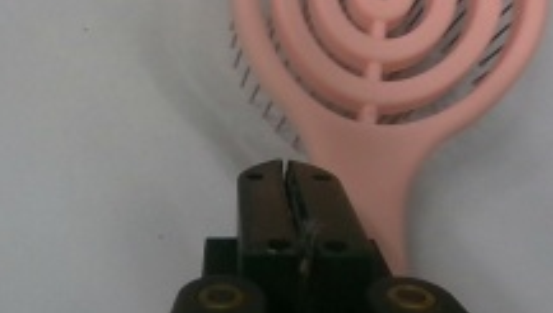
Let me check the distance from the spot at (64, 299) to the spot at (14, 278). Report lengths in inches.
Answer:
0.6 inches
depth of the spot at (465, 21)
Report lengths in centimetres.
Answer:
13.5 centimetres
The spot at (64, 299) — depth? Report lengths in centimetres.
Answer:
13.2 centimetres
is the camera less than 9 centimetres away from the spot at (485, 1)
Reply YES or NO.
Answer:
NO
